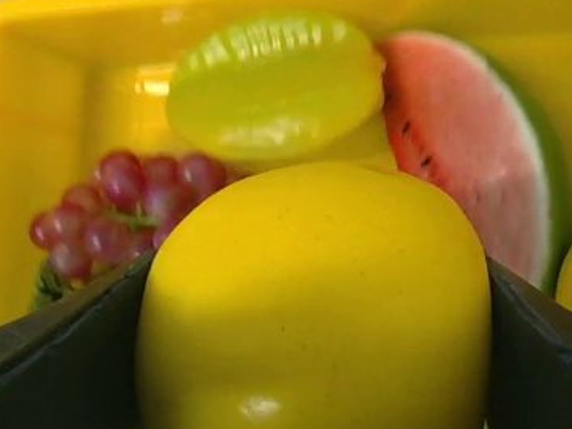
Find a yellow round fruit. Give the pixel, then the depth in millimeters. Return JSON. Answer: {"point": [312, 371], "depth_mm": 104}
Let me check the distance from pixel (137,320) to the watermelon slice seen at (478,171). Use millimeters. Return JSON. Answer: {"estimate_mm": 145}
